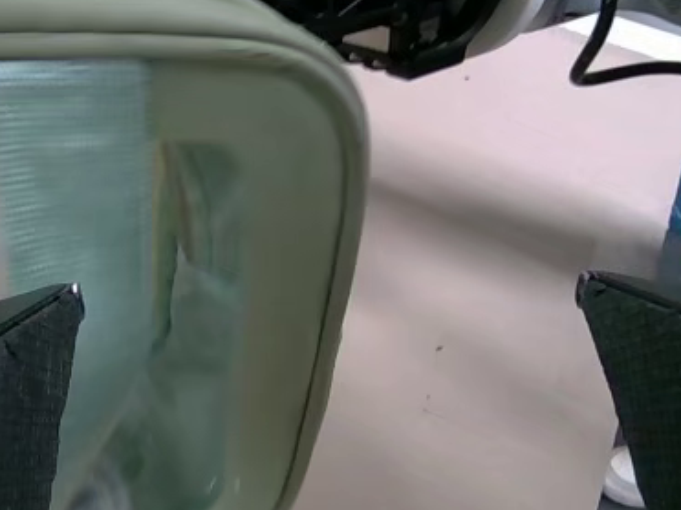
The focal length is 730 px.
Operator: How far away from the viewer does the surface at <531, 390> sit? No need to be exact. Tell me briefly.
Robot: 28cm.
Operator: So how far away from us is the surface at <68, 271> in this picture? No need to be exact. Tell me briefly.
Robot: Depth: 12cm.
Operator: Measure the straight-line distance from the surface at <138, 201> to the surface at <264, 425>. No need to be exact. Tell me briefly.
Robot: About 7cm apart.
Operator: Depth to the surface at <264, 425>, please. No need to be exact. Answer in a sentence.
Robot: I'd say 18cm.
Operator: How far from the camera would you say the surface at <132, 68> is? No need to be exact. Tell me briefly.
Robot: Approximately 11cm.
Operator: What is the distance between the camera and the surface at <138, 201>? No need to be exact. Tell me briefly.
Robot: Depth: 13cm.
